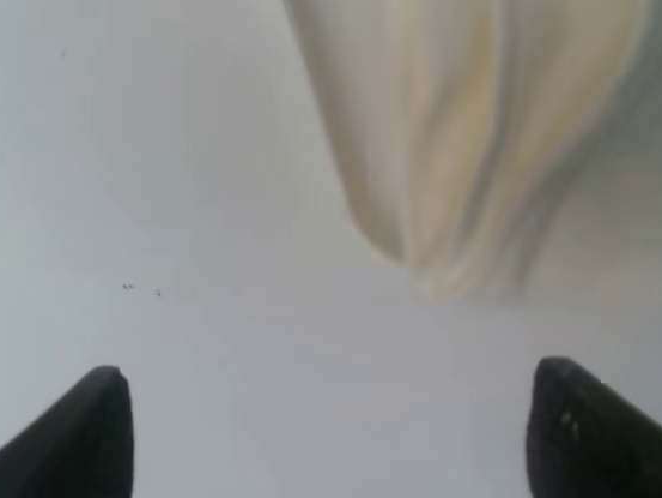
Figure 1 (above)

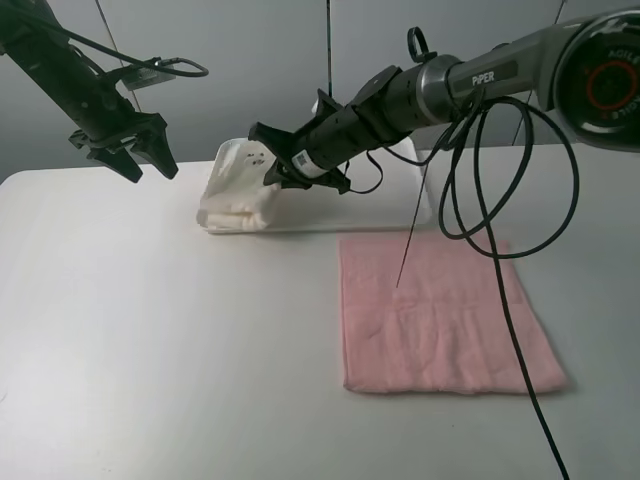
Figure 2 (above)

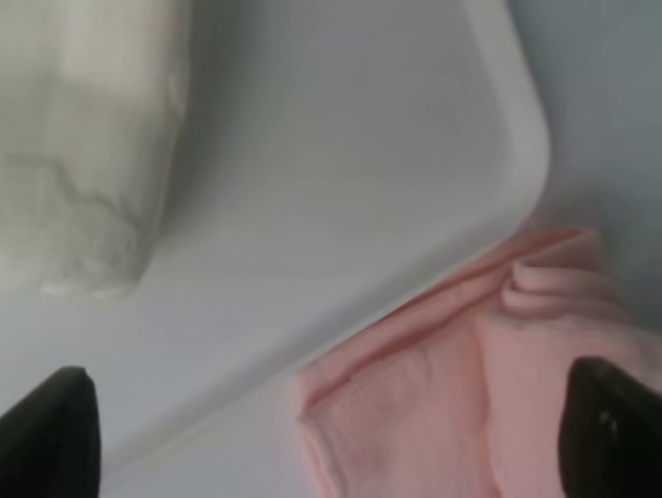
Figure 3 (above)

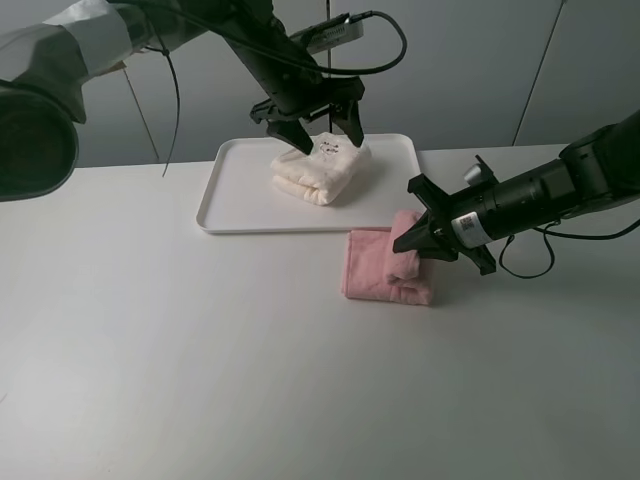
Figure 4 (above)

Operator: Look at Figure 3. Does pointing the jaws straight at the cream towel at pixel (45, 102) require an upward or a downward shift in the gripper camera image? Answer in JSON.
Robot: {"value": "up"}
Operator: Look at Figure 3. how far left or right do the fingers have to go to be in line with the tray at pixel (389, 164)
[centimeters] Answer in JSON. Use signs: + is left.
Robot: {"left_cm": -2.8}
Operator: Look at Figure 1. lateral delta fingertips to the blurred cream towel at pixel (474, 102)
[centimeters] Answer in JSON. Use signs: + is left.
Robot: {"left_cm": -4.8}
